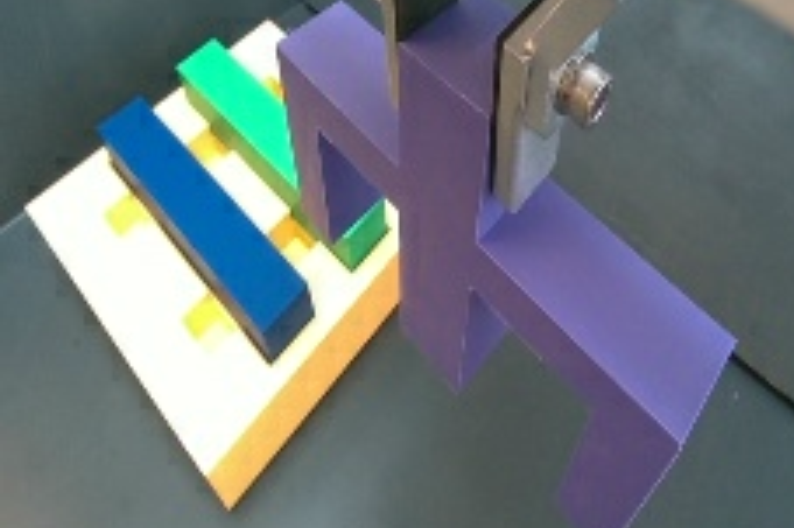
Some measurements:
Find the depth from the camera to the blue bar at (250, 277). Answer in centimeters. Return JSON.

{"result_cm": 34.4}

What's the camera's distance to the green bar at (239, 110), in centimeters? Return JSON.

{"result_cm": 41.5}

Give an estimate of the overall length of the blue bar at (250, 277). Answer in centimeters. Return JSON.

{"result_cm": 19.7}

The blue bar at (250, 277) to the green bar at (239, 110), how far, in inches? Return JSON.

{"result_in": 4.8}

